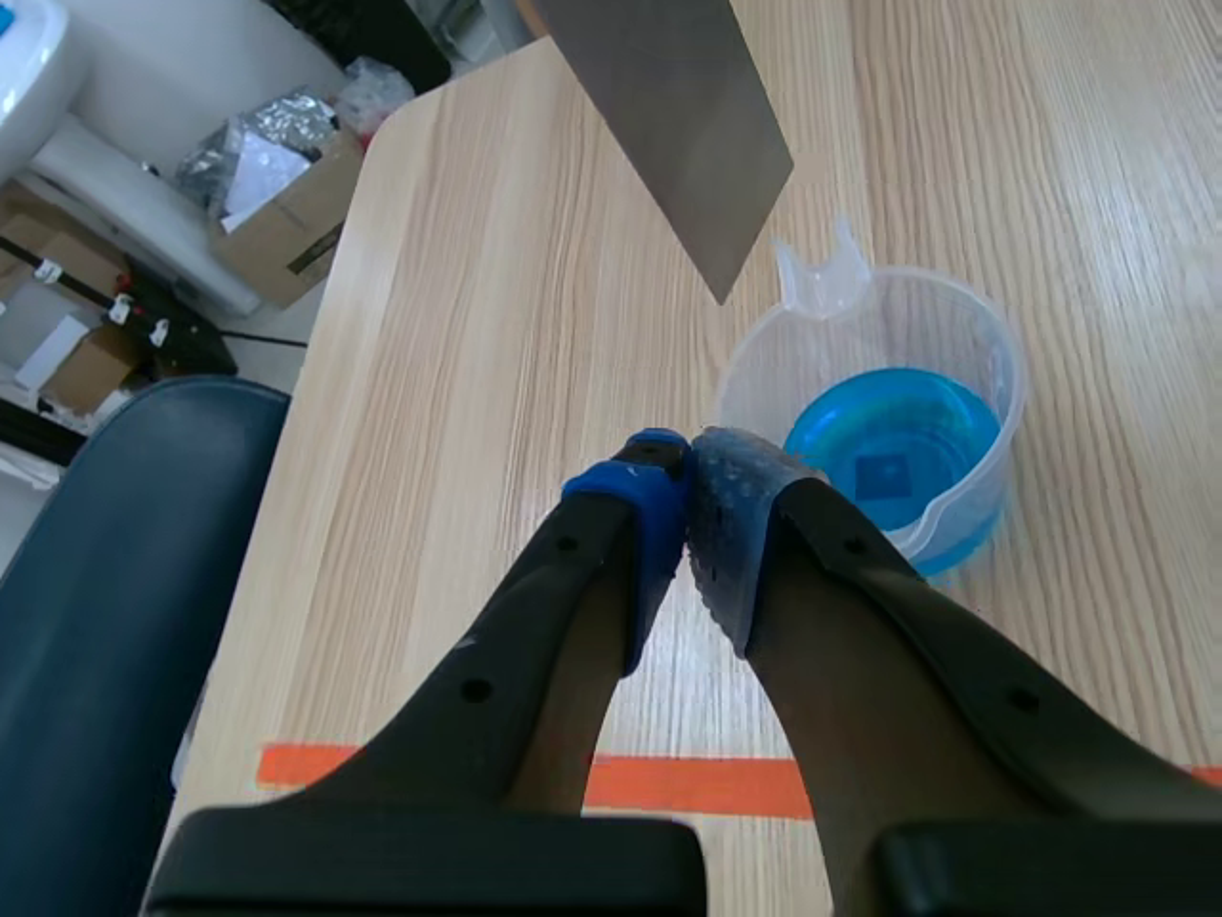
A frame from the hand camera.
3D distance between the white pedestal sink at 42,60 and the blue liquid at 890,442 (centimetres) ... 213
